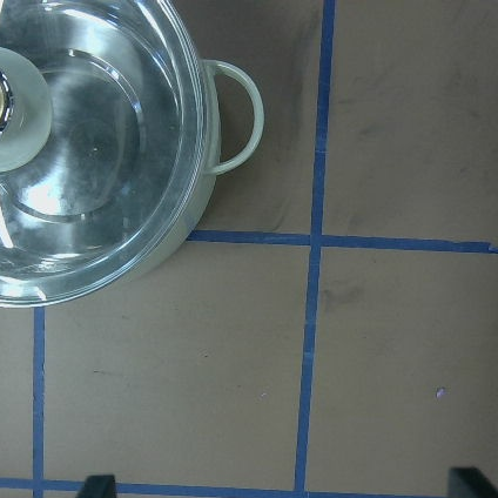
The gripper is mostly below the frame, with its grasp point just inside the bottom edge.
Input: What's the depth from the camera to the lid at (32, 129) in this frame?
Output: 299 millimetres
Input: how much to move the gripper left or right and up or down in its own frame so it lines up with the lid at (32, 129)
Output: left by 126 millimetres, up by 129 millimetres
